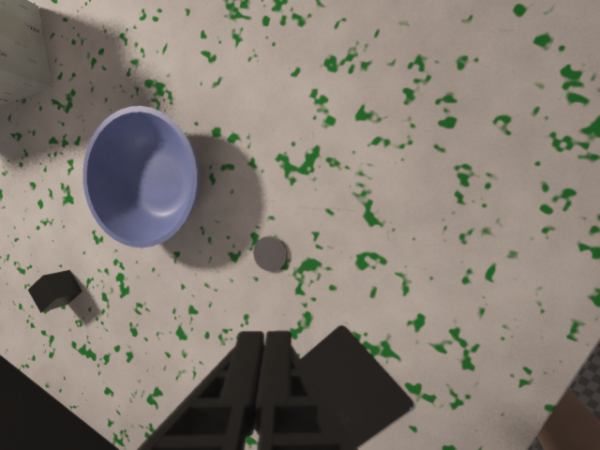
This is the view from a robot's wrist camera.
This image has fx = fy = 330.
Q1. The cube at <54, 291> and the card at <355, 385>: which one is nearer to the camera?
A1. The card.

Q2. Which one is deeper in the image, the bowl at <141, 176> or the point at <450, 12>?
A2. The bowl at <141, 176>.

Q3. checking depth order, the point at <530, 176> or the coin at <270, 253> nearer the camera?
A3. The point at <530, 176>.

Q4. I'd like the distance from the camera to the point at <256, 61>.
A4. 7.0 inches.

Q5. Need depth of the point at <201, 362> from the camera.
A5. 8.0 inches.

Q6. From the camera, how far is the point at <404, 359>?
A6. 6.5 inches.

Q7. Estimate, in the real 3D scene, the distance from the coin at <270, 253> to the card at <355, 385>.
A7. 3.3 inches.

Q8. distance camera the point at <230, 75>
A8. 7.2 inches.

